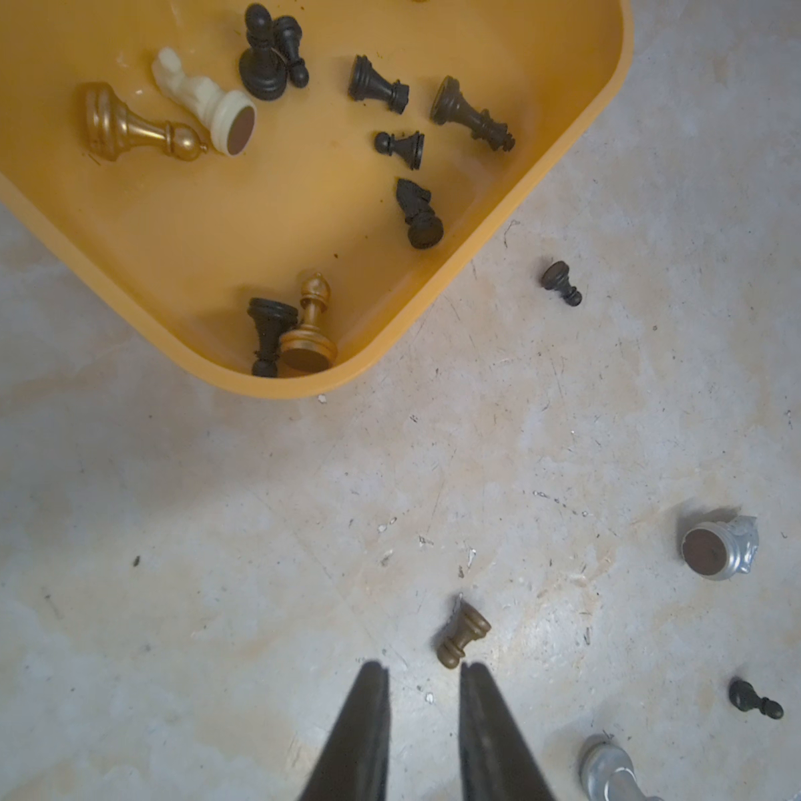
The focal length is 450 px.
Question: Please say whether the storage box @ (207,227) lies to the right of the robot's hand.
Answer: No.

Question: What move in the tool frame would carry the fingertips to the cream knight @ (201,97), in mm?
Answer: Left: 85 mm / up: 115 mm / forward: 159 mm.

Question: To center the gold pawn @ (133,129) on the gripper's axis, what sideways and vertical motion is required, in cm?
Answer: Left: 11.0 cm / up: 10.3 cm.

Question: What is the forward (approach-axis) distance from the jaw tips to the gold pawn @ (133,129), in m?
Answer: 0.148 m.

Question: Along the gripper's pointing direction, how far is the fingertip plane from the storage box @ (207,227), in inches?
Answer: 5.9 in.

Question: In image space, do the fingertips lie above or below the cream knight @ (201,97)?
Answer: Below.

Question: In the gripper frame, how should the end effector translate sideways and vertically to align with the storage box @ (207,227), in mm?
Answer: Left: 88 mm / up: 68 mm.

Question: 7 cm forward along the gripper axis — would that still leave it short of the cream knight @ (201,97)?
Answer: Yes.

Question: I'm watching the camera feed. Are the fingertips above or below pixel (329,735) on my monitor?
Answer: Above.

